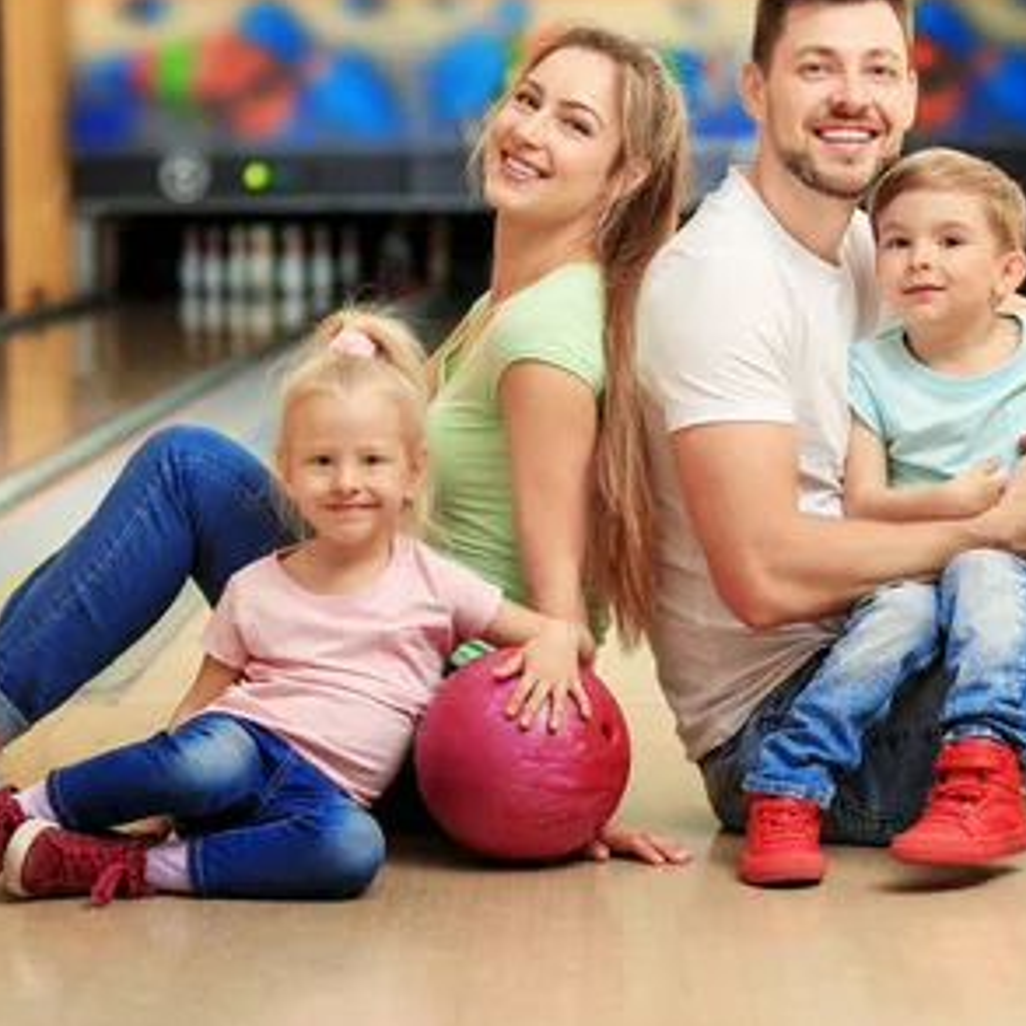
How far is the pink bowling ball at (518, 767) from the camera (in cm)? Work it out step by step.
Edge pixels: (411, 757), (631, 757)
True span ≈ 22.0 cm
Span in the image = 631 - 411 = 220 px
Focal length ≈ 3010 px
Depth = focal length * true span / span in the image = 3010 * 22.0 / 220 = 301.0 cm
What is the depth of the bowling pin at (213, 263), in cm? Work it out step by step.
Edge pixels: (214, 226), (213, 300)
True span ≈ 39.4 cm
Span in the image = sqrt((214 - 213)^2 + (300 - 226)^2) = 74 px
Depth = focal length * true span / span in the image = 3010 * 39.4 / 74 = 1602.6 cm
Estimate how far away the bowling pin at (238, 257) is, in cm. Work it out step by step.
Edge pixels: (238, 224), (238, 299)
True span ≈ 39.6 cm
Span in the image = 299 - 224 = 75 px
Depth = focal length * true span / span in the image = 3010 * 39.6 / 75 = 1589.3 cm
